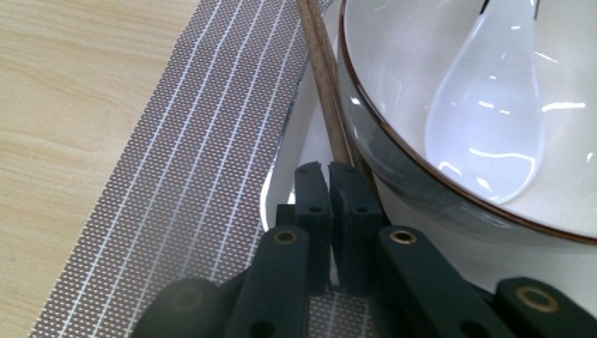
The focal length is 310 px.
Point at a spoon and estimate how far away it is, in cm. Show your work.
Position in the image: (494, 99)
Endpoints: (432, 102), (539, 102)
Apparent span = 539 - 432 = 107 px
Real span: about 3.7 cm
Distance = focal length * real span / apparent span = 310 * 3.7 / 107 = 10.7 cm
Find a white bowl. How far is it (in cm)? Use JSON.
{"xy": [394, 78], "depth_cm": 13.0}
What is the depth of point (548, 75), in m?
0.123
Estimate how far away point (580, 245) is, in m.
0.066
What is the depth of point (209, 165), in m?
0.146
